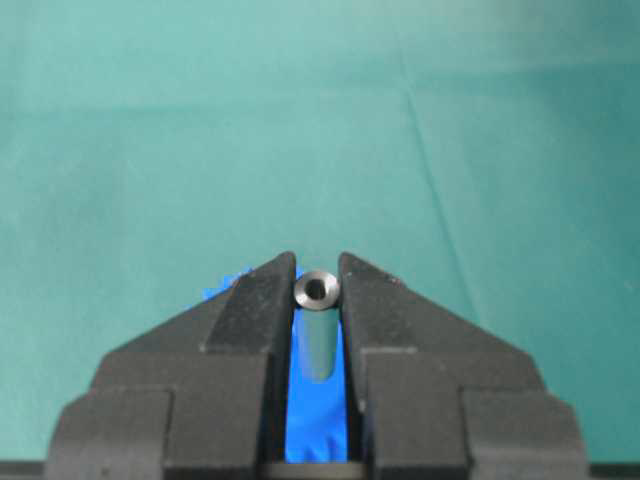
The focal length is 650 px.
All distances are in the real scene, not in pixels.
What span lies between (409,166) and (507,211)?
0.177 ft

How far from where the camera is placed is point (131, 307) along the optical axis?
0.934 ft

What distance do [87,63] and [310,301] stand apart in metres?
0.291

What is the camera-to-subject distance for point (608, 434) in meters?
0.258

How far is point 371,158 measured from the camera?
1.103 feet

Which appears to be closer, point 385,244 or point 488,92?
point 385,244

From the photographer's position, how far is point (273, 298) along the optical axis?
0.118 metres

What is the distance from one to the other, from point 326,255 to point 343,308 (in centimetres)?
16.8

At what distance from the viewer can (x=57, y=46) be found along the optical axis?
0.377 meters

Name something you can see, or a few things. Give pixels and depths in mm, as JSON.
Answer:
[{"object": "shaft", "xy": [318, 335], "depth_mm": 147}]

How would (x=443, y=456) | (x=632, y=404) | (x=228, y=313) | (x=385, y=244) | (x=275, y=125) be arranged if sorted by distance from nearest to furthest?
(x=443, y=456)
(x=228, y=313)
(x=632, y=404)
(x=385, y=244)
(x=275, y=125)

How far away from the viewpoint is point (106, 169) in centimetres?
32.8

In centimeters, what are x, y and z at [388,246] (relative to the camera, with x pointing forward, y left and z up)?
(30.6, -3.4, 0.1)

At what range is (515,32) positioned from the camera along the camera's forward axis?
39.5 cm

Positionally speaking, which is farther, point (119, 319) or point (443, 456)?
point (119, 319)

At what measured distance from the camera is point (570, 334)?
282mm

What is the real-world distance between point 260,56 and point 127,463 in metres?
0.329

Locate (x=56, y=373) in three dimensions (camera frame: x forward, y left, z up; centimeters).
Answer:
(26.7, 10.7, -5.1)
